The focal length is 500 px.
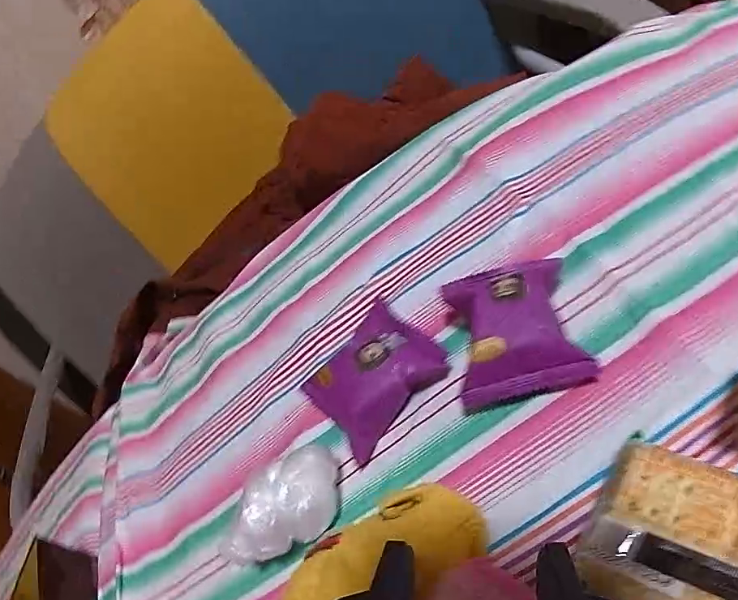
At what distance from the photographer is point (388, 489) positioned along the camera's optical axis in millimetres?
201

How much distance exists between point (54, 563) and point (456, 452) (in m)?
0.334

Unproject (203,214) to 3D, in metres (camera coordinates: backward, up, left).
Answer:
(-0.892, 0.170, 0.310)

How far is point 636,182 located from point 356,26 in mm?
683

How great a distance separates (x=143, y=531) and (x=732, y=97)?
0.466m

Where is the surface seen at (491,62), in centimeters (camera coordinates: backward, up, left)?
(-78.5, 42.5, -18.4)

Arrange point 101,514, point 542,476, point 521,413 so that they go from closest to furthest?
1. point 542,476
2. point 521,413
3. point 101,514

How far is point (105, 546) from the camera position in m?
0.318

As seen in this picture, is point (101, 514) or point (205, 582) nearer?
point (205, 582)

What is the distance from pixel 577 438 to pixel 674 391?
1.60 inches

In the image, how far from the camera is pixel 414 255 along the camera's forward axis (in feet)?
0.941

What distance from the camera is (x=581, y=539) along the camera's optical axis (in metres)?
0.126

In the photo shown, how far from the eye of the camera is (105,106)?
2.589 ft

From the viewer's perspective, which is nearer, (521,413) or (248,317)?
(521,413)

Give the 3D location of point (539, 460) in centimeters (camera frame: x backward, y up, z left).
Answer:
(-16.9, -5.8, -6.2)

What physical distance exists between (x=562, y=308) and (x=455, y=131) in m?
0.182

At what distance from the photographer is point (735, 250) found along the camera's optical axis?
6.75 inches

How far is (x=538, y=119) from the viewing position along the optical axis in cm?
29.7

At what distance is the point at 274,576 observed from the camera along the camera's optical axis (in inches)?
8.23

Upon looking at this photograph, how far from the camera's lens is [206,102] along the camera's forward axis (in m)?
0.798

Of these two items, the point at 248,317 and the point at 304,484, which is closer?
the point at 304,484

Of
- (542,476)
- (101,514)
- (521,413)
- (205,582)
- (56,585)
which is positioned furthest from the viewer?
(101,514)

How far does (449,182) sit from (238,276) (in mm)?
197
